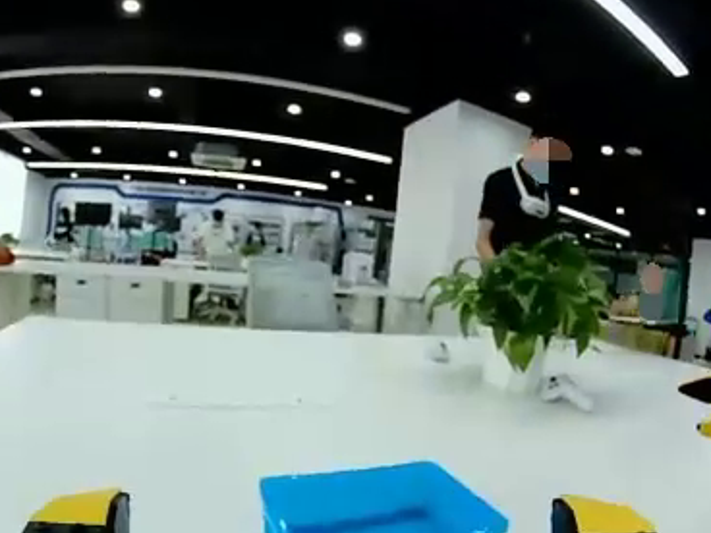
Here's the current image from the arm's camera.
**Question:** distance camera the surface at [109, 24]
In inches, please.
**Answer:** 91.2 inches, roughly.

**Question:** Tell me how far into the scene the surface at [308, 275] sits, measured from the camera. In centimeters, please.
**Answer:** Maybe 197.9 centimeters.

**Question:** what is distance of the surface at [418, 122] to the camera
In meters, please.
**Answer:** Around 3.636 meters.

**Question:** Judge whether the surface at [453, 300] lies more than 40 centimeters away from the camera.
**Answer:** yes

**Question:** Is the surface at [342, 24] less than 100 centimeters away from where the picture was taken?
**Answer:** no

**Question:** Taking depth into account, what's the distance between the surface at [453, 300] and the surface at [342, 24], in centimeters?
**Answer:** Roughly 253.5 centimeters in a straight line.

